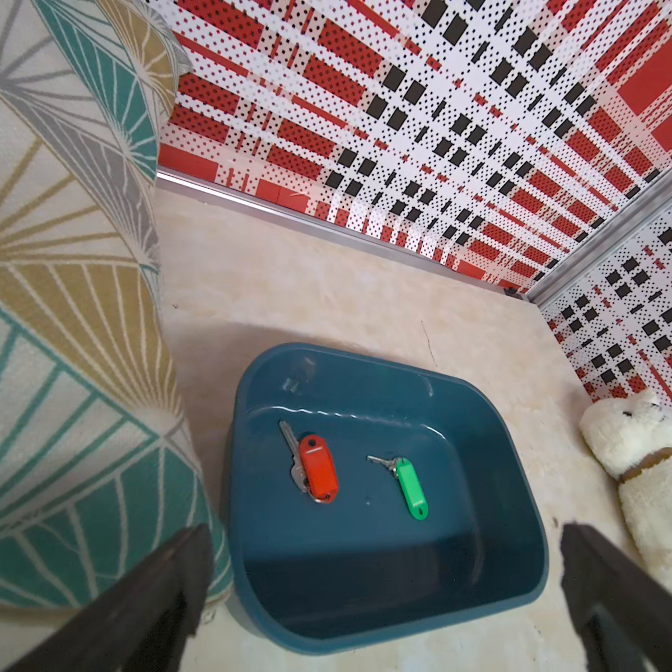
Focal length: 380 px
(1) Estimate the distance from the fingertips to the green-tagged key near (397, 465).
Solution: 9.6 in.
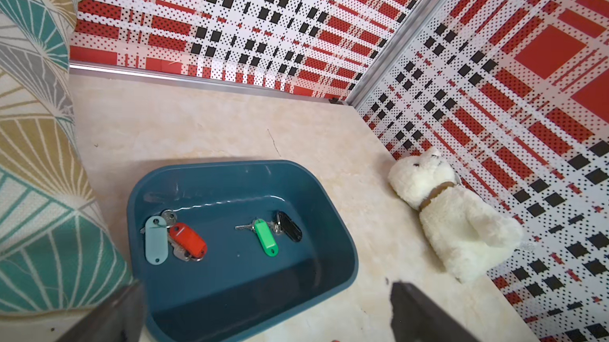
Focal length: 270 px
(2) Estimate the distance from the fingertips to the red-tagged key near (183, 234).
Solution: 9.1 in.
